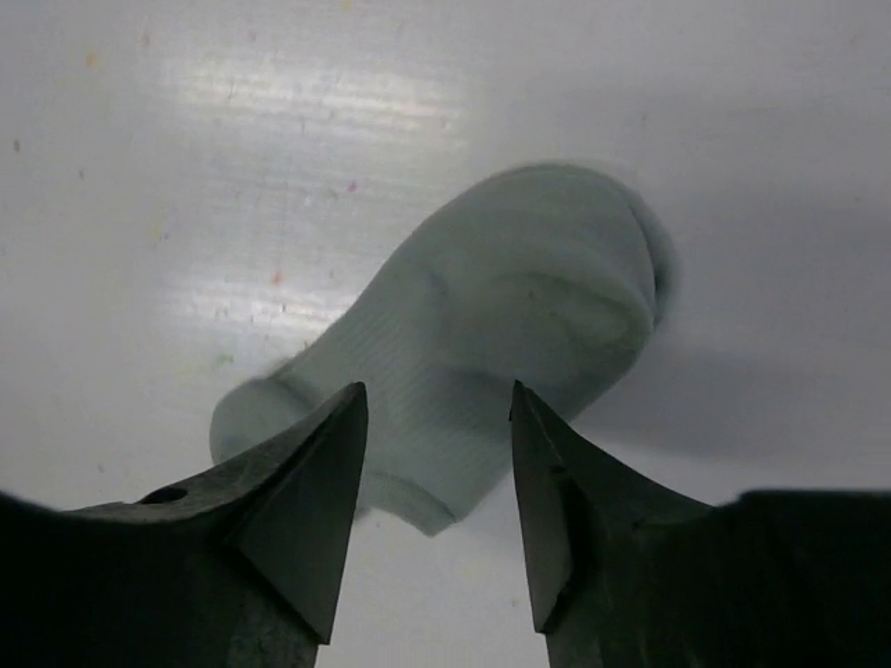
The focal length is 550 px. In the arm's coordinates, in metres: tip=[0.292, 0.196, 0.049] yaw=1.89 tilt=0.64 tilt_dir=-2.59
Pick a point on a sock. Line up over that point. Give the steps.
Sock: pixel (533, 281)
Spot straight below the gripper: (454, 370)
Error right in the picture: about 0.024 m
Error up in the picture: about 0.029 m
Picture right, in the arm's axes = (cos(yaw), sin(yaw)) = (cos(1.89), sin(1.89)) = (-0.314, 0.949)
Picture up, in the arm's axes = (-sin(yaw), cos(yaw)) = (-0.949, -0.314)
Move = error right * picture right + error up * picture up = 0.024 * (-0.314, 0.949) + 0.029 * (-0.949, -0.314) = (-0.035, 0.014) m
Goal = tip + move = (0.292, 0.196) + (-0.035, 0.014) = (0.257, 0.210) m
Distance to move = sqrt((-0.035)^2 + 0.014^2) = 0.038 m
Already lined up (within 0.02 m)? 0.038 >= 0.02, so no
